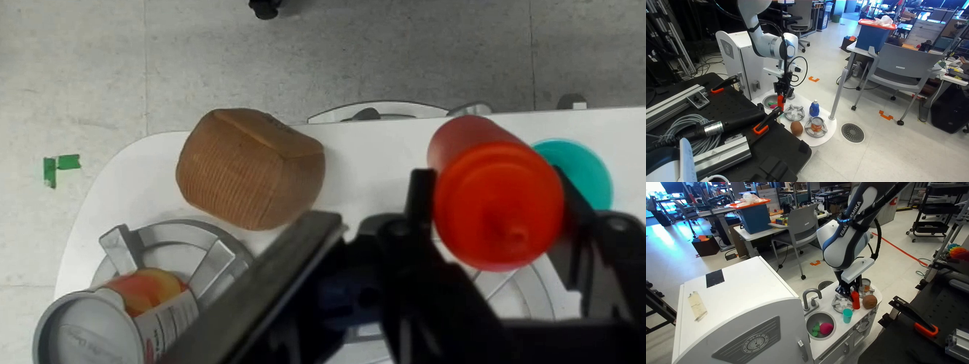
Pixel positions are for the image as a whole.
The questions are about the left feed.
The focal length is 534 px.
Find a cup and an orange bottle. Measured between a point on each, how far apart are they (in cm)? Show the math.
Cup: at (587, 173), depth ~ 25.1 cm
Orange bottle: at (499, 228), depth ~ 14.3 cm
Gap across the image ~ 6.4 cm
Depth gap = 25.1 - 14.3 = 10.8 cm
Straight-line distance = sqrt(gap across the image**2 + depth gap**2) = sqrt(6.4**2 + 10.8**2) = 12.6 cm
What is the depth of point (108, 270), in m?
0.353
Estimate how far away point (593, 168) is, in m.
0.248
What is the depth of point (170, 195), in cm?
35.9
